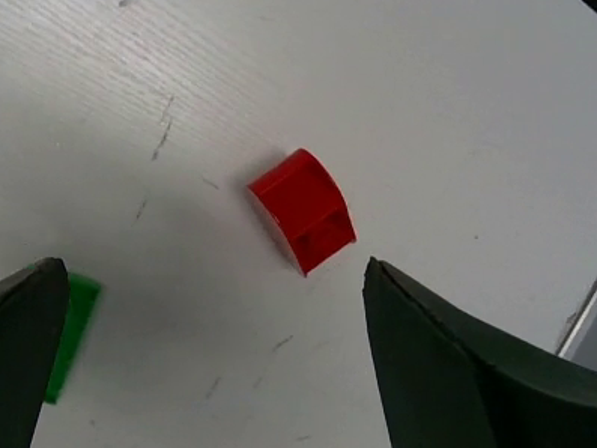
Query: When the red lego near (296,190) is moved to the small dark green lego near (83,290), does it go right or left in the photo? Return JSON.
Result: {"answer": "left"}
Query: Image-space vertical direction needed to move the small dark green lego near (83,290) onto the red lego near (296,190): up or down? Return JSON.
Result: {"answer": "up"}
